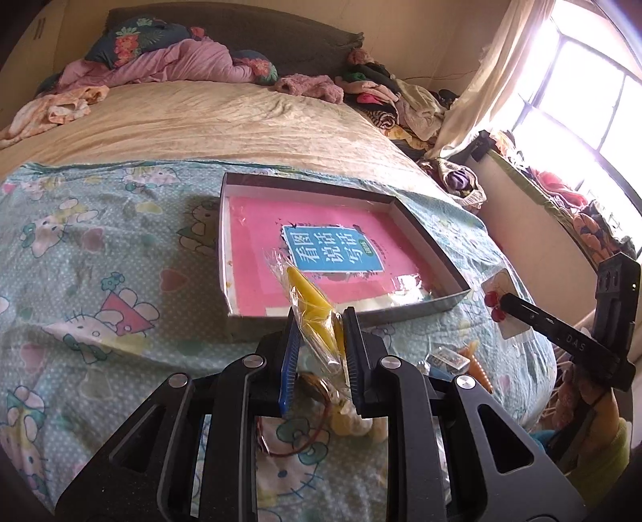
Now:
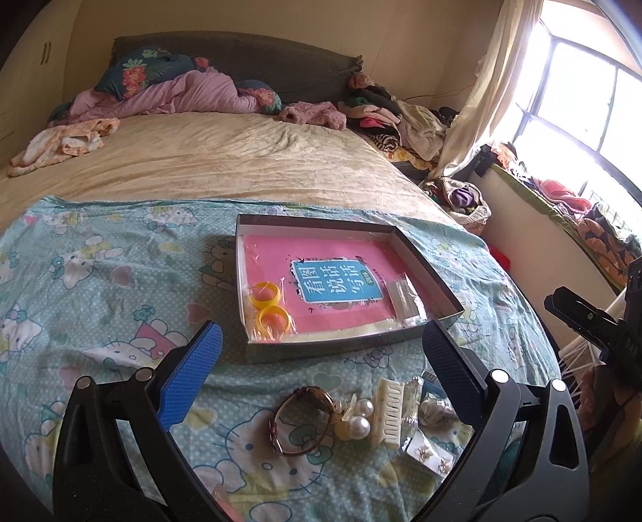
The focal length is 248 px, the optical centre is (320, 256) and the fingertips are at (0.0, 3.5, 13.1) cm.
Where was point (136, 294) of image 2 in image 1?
[106, 260]
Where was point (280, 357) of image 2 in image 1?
[266, 335]
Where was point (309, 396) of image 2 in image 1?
[301, 384]
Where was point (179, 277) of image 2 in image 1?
[154, 240]
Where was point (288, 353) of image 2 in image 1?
[275, 330]
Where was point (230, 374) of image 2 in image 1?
[206, 355]
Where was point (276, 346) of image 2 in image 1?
[261, 321]
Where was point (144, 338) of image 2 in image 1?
[110, 310]
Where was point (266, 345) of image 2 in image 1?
[250, 319]
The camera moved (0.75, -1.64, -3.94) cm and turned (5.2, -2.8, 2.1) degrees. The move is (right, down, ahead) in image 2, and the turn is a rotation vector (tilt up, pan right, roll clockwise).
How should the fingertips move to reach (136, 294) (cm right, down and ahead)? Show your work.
Match in image 1: (106, 260)
Lens distortion: too large to triangulate
Estimated depth ≈ 23.4 cm
Right of the camera ≈ -22.0 cm
Down from the camera ≈ 4.6 cm
From the fingertips = (right, down, depth) - fingertips = (-22.0, 4.6, 23.4) - (0.0, 3.5, 13.1) = (-22.0, 1.1, 10.3) cm
Is that point where the fingertips would close? no
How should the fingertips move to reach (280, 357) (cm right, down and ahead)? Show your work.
Match in image 1: (266, 335)
Lens distortion: small
Without the rotation = (266, 335) rotated by (-5.2, 2.8, -2.1) degrees = (280, 362)
Shift in y = 362 - 357 = 5 px, too small to triangulate
Estimated depth ≈ 22.3 cm
Right of the camera ≈ -3.8 cm
Down from the camera ≈ 9.8 cm
From the fingertips = (right, down, depth) - fingertips = (-3.8, 9.8, 22.3) - (0.0, 3.5, 13.1) = (-3.8, 6.3, 9.2) cm
Is that point where the fingertips would close? no
